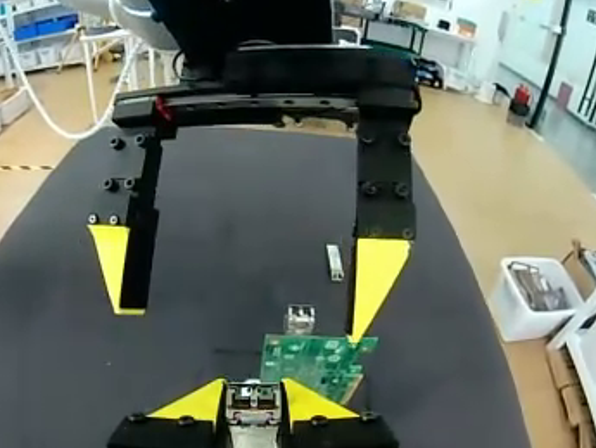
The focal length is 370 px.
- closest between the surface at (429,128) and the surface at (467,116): surface at (429,128)
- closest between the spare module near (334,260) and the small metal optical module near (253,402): small metal optical module
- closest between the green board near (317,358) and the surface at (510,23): green board near (317,358)
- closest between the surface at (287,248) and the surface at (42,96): surface at (287,248)
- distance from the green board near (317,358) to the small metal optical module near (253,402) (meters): 0.12
